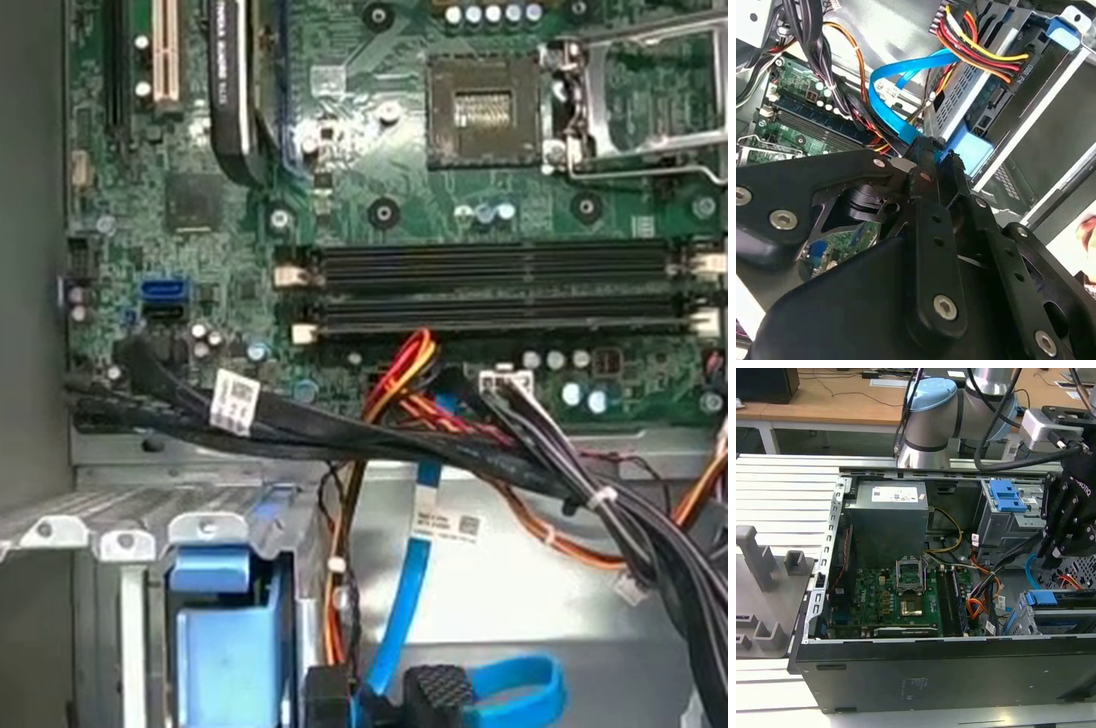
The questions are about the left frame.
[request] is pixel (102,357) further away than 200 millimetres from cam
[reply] yes
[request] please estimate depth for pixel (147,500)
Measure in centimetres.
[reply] ~25.9 centimetres
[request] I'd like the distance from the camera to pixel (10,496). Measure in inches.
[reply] ~10.6 inches
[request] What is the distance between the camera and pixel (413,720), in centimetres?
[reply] ~14.2 centimetres
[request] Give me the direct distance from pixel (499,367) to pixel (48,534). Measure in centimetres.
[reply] ~17.1 centimetres
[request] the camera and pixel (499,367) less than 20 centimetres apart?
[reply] no
